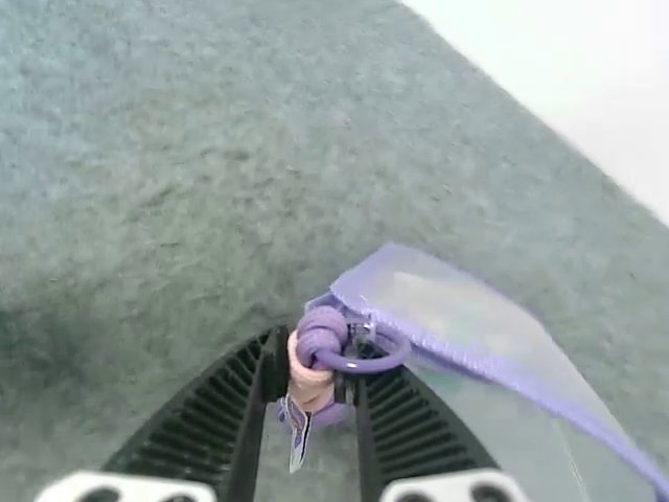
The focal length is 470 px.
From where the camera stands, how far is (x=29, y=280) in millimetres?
259

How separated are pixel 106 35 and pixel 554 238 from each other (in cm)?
40.3

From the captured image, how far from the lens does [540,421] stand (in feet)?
0.88

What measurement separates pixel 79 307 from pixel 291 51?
29.3cm

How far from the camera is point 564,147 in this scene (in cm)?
47.4

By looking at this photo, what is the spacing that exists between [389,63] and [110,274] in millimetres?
333

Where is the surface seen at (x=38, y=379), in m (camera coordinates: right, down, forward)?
(-0.152, 0.063, 0.234)

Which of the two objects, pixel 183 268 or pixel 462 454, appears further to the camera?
pixel 183 268

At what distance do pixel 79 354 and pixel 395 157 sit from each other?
270 mm

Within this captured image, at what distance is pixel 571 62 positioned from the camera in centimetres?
45.0

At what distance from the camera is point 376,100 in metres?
0.43

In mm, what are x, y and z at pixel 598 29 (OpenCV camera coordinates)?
(226, -198, 422)

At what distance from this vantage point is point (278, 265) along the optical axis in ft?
1.01

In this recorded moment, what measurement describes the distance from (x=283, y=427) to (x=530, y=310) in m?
0.20

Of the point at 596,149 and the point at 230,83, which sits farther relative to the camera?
the point at 596,149

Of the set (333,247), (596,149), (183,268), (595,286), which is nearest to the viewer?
(183,268)

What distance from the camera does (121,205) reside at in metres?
0.30

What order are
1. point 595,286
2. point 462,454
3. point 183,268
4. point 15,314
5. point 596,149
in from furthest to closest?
point 596,149 → point 595,286 → point 183,268 → point 15,314 → point 462,454

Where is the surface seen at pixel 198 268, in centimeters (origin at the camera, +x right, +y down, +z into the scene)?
(-9.1, 1.0, 29.1)

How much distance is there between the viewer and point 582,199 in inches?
17.21

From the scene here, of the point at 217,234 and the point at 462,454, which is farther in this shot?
the point at 217,234

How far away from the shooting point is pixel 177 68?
0.38 m
